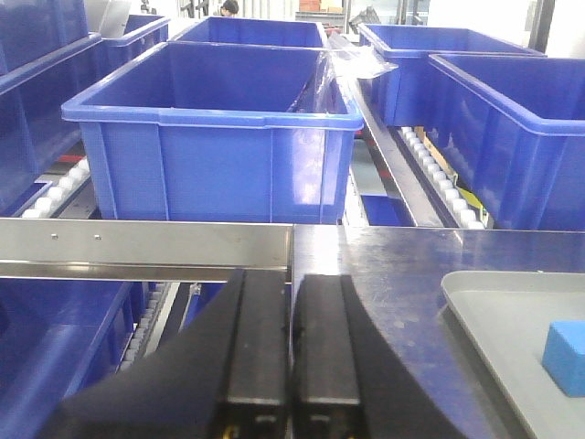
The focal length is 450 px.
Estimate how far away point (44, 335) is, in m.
1.155
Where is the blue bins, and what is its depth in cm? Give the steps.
Position in the image: (211, 155)
Endpoints: (82, 128), (353, 136)
Span in the image = √((353 − 82)² + (136 − 128)²) = 271 px
True span ≈ 31.8 cm
Distance = focal length × true span ÷ span in the image = 450 × 31.8 ÷ 271 = 52.8 cm
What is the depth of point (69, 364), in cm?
106.5
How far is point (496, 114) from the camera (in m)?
0.633
